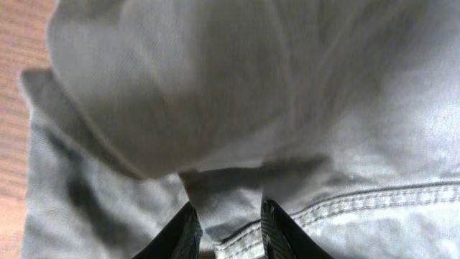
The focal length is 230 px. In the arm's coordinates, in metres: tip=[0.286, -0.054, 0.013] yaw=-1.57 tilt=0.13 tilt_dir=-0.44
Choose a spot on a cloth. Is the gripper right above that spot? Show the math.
Cloth: at (283, 99)
Where the gripper would land: (227, 184)
Error right in the picture ≈ 0.025 m
Error up in the picture ≈ 0.042 m
Picture right, in the arm's axes = (cos(yaw), sin(yaw)) = (cos(-1.57), sin(-1.57)) = (0.001, -1.000)
Picture up, in the arm's axes = (-sin(yaw), cos(yaw)) = (1.000, 0.001)
Move = error right · picture right + error up · picture up = 0.025 · (0.001, -1.000) + 0.042 · (1.000, 0.001) = (0.042, -0.025) m
Goal = tip + move = (0.286, -0.054) + (0.042, -0.025) = (0.328, -0.079) m
Length of the move = √(0.042² + (-0.025)²) = 0.049 m
Lined up (within 0.02 m)? 0.049 ≥ 0.02, so no
